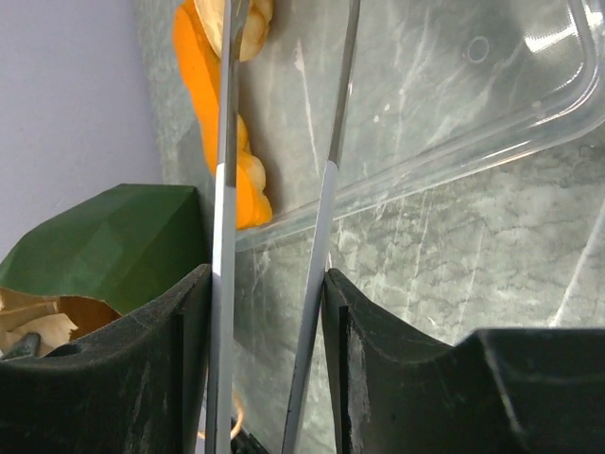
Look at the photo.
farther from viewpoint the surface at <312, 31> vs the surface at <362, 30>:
The surface at <312, 31>
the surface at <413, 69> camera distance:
21.2 centimeters
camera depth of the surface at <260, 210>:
35.2 centimeters
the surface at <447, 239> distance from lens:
21.4 centimeters
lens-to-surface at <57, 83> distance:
66.7 centimeters
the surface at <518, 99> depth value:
17.0 centimeters
